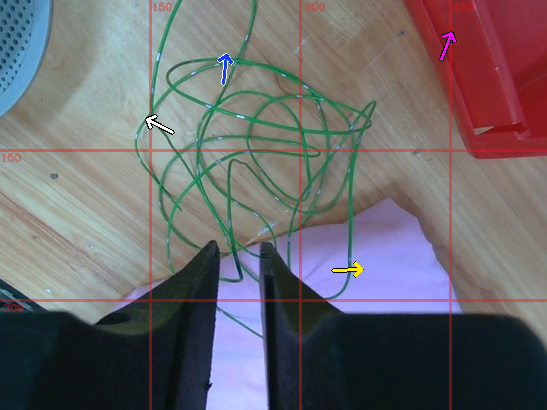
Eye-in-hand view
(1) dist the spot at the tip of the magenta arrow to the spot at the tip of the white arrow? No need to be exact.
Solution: 160 mm
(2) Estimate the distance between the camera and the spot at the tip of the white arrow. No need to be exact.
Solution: 211 mm
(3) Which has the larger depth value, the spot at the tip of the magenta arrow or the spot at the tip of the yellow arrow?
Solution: the spot at the tip of the yellow arrow
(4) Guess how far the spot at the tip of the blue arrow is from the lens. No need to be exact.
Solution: 198 mm
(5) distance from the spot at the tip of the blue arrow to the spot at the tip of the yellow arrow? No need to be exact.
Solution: 141 mm
